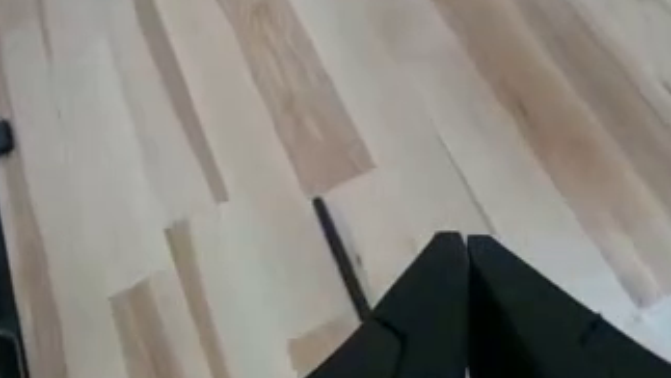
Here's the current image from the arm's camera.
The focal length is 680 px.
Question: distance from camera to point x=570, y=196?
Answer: 14.9 inches

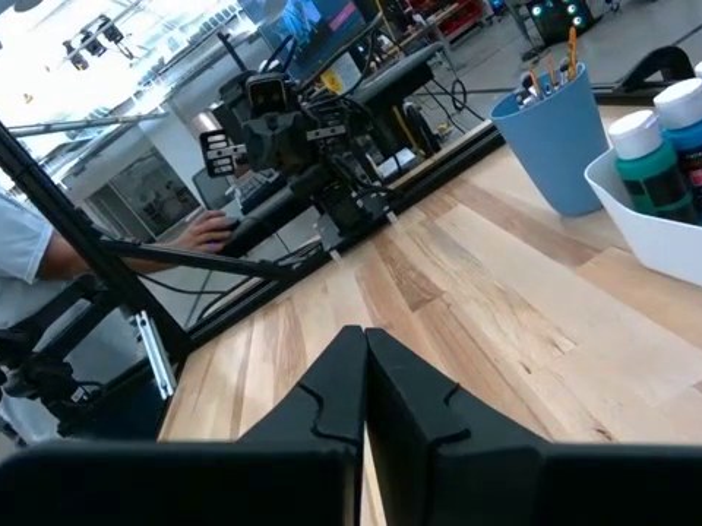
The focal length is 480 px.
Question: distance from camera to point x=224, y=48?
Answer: 179.3 inches

